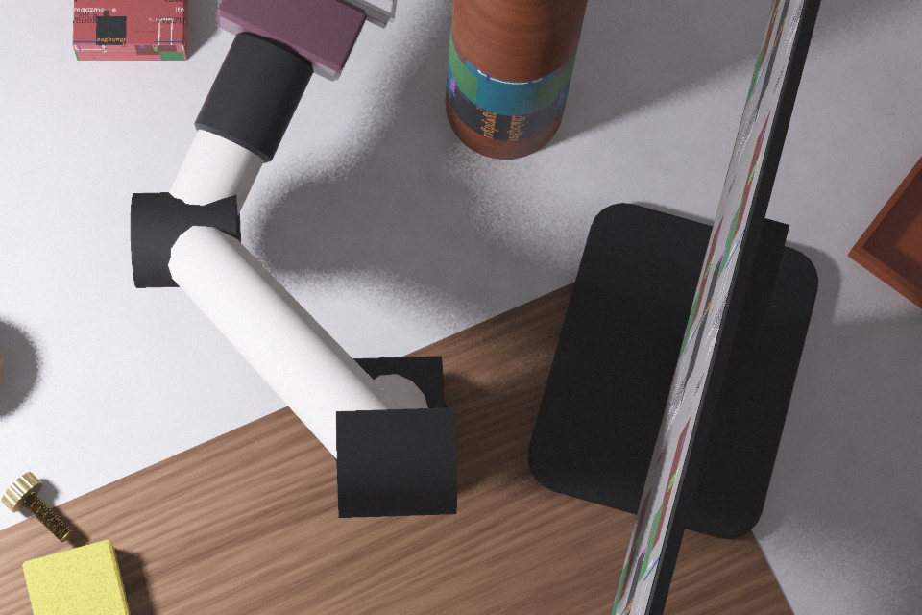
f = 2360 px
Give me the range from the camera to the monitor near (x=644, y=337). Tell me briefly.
Along the camera's viewing axis, the monitor near (x=644, y=337) is 168 centimeters out.
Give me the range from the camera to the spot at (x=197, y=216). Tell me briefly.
Along the camera's viewing axis, the spot at (x=197, y=216) is 156 centimeters out.
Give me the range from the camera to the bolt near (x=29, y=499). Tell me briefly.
Along the camera's viewing axis, the bolt near (x=29, y=499) is 163 centimeters out.
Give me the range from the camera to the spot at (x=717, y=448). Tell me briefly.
Along the camera's viewing axis, the spot at (x=717, y=448) is 166 centimeters out.
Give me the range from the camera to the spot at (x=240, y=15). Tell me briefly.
Along the camera's viewing axis, the spot at (x=240, y=15) is 157 centimeters out.
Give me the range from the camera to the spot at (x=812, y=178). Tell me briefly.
Along the camera's viewing axis, the spot at (x=812, y=178) is 173 centimeters out.
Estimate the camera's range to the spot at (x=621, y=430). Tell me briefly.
From the viewpoint of this photo, the spot at (x=621, y=430) is 166 centimeters away.
